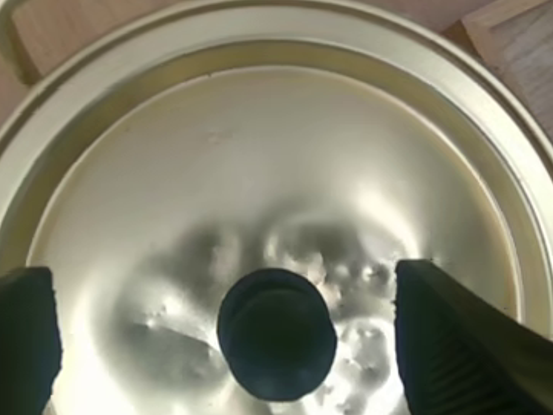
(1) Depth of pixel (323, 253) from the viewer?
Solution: It's 0.153 meters away.
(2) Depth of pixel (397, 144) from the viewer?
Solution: It's 0.158 meters away.
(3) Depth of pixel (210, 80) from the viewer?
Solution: It's 0.158 meters away.
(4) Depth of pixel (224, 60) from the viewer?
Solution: It's 0.156 meters away.
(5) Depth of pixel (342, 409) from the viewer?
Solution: It's 0.153 meters away.
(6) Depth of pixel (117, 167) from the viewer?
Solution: It's 0.157 meters away.
